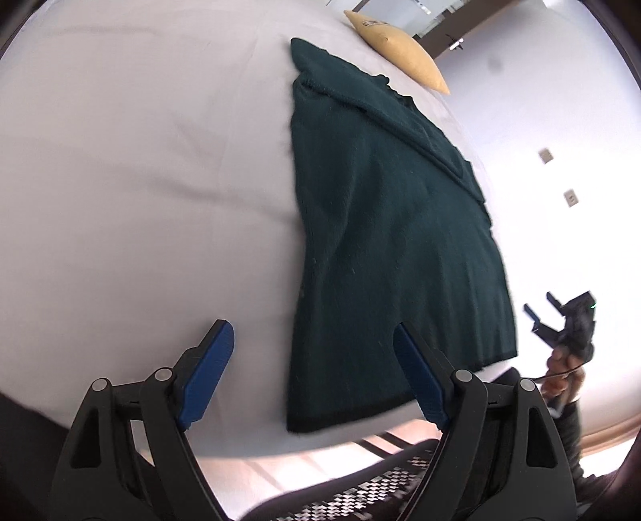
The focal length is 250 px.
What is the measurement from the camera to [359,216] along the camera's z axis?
0.714 ft

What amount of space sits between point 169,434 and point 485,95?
2689 millimetres

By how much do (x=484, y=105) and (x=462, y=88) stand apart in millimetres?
357

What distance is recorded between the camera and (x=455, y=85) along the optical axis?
1.766 metres

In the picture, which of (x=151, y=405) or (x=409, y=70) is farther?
(x=409, y=70)

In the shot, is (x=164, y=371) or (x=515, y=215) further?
(x=515, y=215)

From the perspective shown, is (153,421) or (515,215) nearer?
(153,421)

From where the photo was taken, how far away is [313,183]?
0.211m

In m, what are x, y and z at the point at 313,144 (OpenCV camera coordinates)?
(-0.001, -0.116, 0.228)

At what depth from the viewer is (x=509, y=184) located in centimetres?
140.8

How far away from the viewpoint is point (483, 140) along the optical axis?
5.201 ft

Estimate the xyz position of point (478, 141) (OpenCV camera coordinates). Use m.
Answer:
(1.441, -1.048, 1.638)

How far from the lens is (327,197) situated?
0.209 meters

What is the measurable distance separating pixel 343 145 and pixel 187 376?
0.818 feet

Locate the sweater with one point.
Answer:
(385, 225)

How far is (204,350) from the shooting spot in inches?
3.65

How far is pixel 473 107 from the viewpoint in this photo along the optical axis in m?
1.629

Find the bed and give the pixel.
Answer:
[140, 180]

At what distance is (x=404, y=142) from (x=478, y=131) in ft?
6.877
